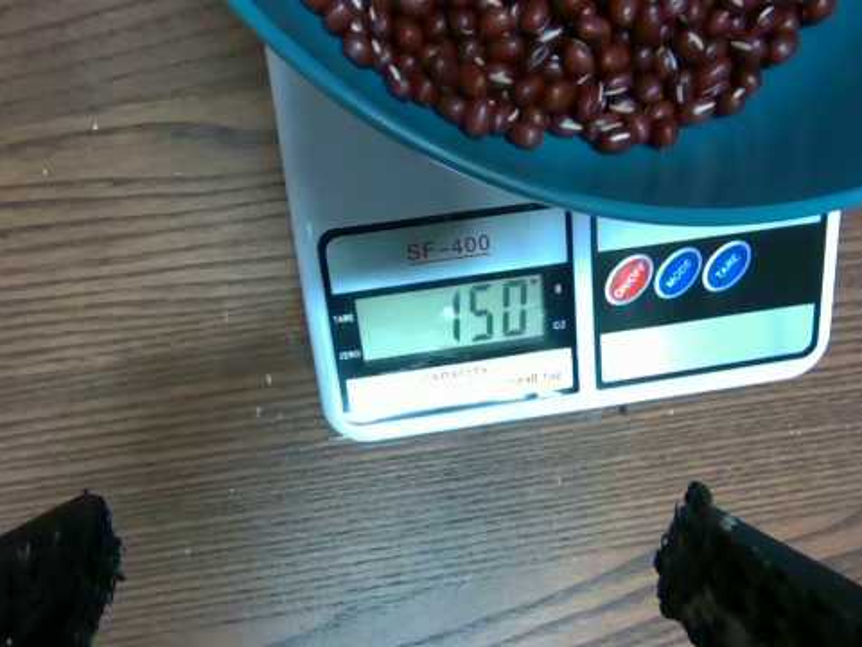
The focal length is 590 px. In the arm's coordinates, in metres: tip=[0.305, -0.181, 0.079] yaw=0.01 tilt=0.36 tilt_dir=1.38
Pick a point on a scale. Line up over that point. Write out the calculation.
Scale: at (505, 308)
Going straight down, the gripper lands at: (379, 417)
Gap right in the picture ≈ 0.034 m
Gap up in the picture ≈ 0.033 m
Picture right, in the arm's axes = (cos(yaw), sin(yaw)) = (cos(0.01), sin(0.01)) = (1.000, 0.010)
Picture up, in the arm's axes = (-sin(yaw), cos(yaw)) = (-0.010, 1.000)
Move = gap right × picture right + gap up × picture up = 0.034 × (1.000, 0.010) + 0.033 × (-0.010, 1.000) = (0.034, 0.033) m
Goal = tip + move = (0.305, -0.181) + (0.034, 0.033) = (0.339, -0.148) m
Distance to move = √(0.034² + 0.033²) = 0.047 m
Lined up to begin with (within 0.02 m)? 0.047 ≥ 0.02, so no
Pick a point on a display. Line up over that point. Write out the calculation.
Display: at (449, 317)
Going straight down, the gripper lands at: (379, 417)
Gap right in the picture ≈ 0.019 m
Gap up in the picture ≈ 0.030 m
Picture right, in the arm's axes = (cos(yaw), sin(yaw)) = (cos(0.01), sin(0.01)) = (1.000, 0.010)
Picture up, in the arm's axes = (-sin(yaw), cos(yaw)) = (-0.010, 1.000)
Move = gap right × picture right + gap up × picture up = 0.019 × (1.000, 0.010) + 0.030 × (-0.010, 1.000) = (0.019, 0.030) m
Goal = tip + move = (0.305, -0.181) + (0.019, 0.030) = (0.324, -0.151) m
Distance to move = √(0.019² + 0.030²) = 0.036 m
Lined up to begin with (within 0.02 m)? 0.036 ≥ 0.02, so no
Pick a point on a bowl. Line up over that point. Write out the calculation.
Bowl: at (853, 128)
Going straight down, the gripper lands at: (379, 417)
Gap right in the picture ≈ 0.078 m
Gap up in the picture ≈ 0.068 m
Picture right, in the arm's axes = (cos(yaw), sin(yaw)) = (cos(0.01), sin(0.01)) = (1.000, 0.010)
Picture up, in the arm's axes = (-sin(yaw), cos(yaw)) = (-0.010, 1.000)
Move = gap right × picture right + gap up × picture up = 0.078 × (1.000, 0.010) + 0.068 × (-0.010, 1.000) = (0.077, 0.069) m
Goal = tip + move = (0.305, -0.181) + (0.077, 0.069) = (0.382, -0.112) m
Distance to move = √(0.077² + 0.069²) = 0.103 m
Lined up to begin with (within 0.02 m)? 0.103 ≥ 0.02, so no
